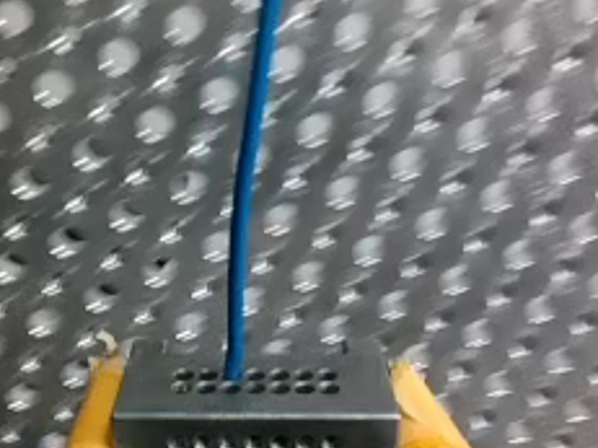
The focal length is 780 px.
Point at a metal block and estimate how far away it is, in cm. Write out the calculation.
Position in the image: (309, 415)
Opposite edges: (117, 407), (394, 404)
Span in the image = √((394 − 117)² + (407 − 404)²) = 277 px
Actual span ≈ 3.9 cm
Distance = focal length × actual span / span in the image = 780 × 3.9 / 277 = 11.0 cm
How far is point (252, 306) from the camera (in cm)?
23.7
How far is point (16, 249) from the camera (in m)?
0.23
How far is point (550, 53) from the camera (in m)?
0.21
